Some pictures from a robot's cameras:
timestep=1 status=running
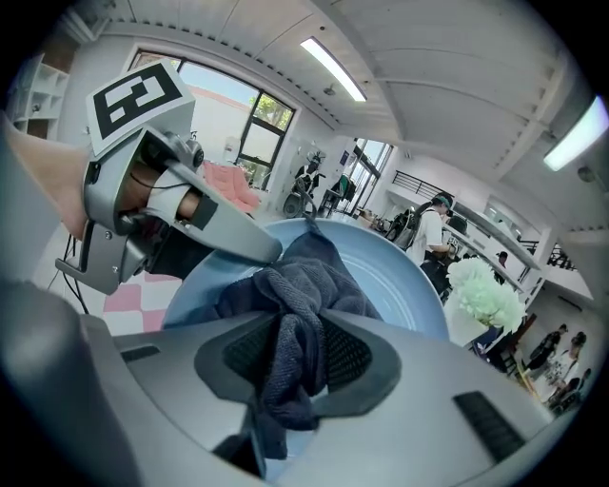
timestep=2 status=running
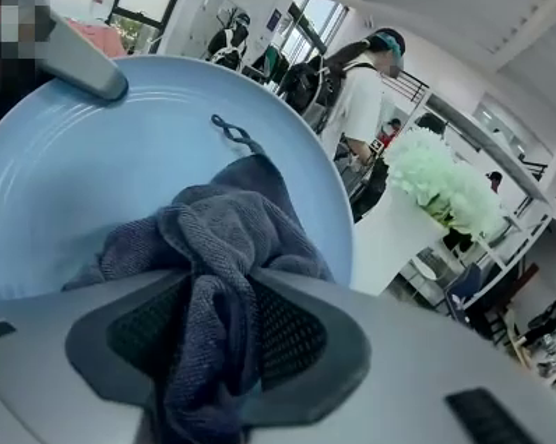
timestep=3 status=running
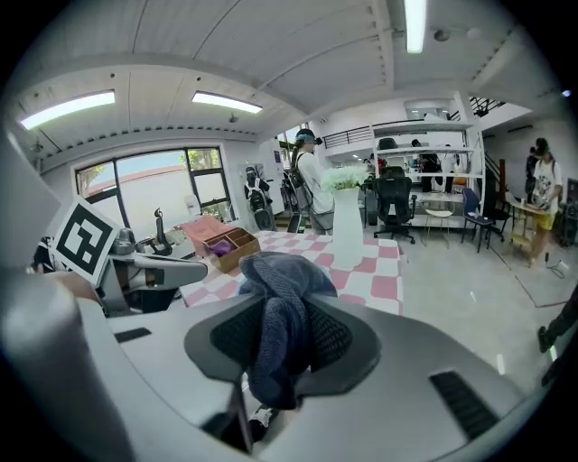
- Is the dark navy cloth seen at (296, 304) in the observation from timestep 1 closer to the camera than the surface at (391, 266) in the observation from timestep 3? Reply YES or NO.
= YES
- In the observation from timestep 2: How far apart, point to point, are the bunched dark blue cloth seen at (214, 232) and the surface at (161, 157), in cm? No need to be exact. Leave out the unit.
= 9
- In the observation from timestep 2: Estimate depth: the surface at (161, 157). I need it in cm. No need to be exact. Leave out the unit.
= 14
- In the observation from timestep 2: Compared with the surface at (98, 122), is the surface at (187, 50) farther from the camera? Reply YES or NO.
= YES
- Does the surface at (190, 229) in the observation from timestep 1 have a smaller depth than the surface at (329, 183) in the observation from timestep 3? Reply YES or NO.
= YES
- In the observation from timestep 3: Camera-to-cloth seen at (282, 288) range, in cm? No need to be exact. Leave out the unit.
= 9
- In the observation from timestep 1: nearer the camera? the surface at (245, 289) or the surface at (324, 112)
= surface at (245, 289)
